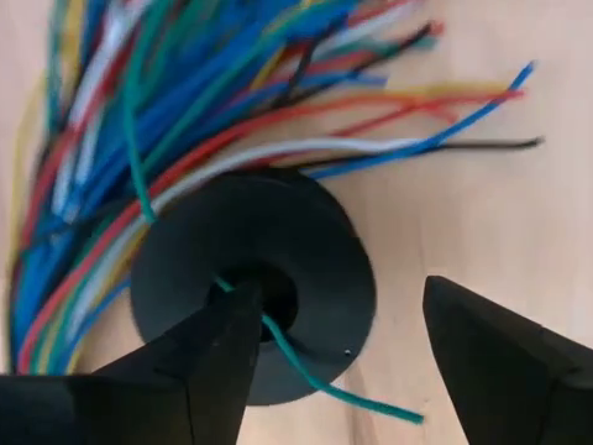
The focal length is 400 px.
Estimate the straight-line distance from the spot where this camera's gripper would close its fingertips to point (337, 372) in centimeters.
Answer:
2.3

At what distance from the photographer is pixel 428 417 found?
0.151m

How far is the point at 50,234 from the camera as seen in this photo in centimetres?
12.7

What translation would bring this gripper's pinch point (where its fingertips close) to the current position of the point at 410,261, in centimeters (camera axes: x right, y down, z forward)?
(2.6, -0.6, 3.1)

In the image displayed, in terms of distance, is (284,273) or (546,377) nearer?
(546,377)

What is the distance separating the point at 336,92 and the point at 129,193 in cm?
7.2

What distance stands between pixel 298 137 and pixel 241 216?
0.039 m

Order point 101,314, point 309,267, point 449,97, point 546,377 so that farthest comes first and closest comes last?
point 101,314
point 449,97
point 309,267
point 546,377

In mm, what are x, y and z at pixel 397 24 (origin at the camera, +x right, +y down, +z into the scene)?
(31, -62, 123)

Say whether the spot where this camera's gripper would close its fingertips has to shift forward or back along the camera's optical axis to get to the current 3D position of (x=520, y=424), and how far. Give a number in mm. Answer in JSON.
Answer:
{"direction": "back", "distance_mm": 43}

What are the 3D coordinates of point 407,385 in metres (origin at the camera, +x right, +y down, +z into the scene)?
(0.042, 0.061, 0.149)

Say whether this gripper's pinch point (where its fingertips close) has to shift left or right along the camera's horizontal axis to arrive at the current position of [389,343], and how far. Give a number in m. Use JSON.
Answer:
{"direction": "right", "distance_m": 0.020}

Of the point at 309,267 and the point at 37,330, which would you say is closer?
the point at 309,267

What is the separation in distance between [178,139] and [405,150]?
0.072 metres

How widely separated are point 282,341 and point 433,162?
0.076 meters

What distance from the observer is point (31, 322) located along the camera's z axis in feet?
0.435

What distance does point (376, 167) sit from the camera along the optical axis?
0.441 ft

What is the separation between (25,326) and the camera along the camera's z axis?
0.435 ft

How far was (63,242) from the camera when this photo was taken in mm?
127

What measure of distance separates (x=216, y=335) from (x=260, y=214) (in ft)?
0.134

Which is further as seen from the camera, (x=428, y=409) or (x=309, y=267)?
(x=428, y=409)

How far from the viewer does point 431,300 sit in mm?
102

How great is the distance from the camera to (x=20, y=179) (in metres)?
0.146

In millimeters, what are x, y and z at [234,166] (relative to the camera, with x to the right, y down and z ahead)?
(-20, -18, 130)

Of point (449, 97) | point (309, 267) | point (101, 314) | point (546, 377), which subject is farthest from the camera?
point (101, 314)

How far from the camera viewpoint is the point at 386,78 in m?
0.126

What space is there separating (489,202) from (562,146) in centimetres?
2.9
